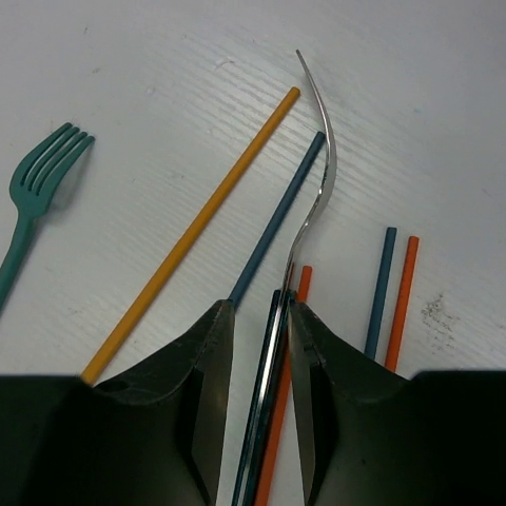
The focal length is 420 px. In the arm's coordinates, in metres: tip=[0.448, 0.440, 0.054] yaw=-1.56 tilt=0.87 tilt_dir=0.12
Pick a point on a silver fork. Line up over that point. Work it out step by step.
Silver fork: at (329, 169)
Where the gripper would land: (271, 298)
Error right in the picture ≈ 0.026 m
Error up in the picture ≈ 0.057 m
Picture right, in the arm's axes = (cos(yaw), sin(yaw)) = (cos(-1.56), sin(-1.56)) = (0.011, -1.000)
Picture up, in the arm's axes = (-sin(yaw), cos(yaw)) = (1.000, 0.011)
Move = error right × picture right + error up × picture up = 0.026 × (0.011, -1.000) + 0.057 × (1.000, 0.011) = (0.057, -0.025) m
Goal = tip + move = (0.448, 0.440) + (0.057, -0.025) = (0.505, 0.415) m
Distance to move = √(0.057² + (-0.025)²) = 0.062 m
Lined up before moving (within 0.02 m)? 0.062 ≥ 0.02, so no
